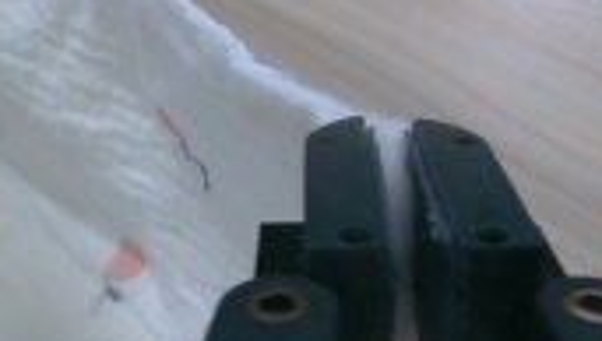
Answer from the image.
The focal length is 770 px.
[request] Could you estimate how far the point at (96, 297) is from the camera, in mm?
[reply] 257 mm
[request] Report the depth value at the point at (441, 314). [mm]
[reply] 81 mm
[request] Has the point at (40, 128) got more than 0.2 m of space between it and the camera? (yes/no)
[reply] yes
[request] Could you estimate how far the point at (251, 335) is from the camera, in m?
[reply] 0.064 m
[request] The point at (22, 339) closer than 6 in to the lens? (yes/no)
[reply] no
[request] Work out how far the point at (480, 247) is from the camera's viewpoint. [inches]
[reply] 3.0 in
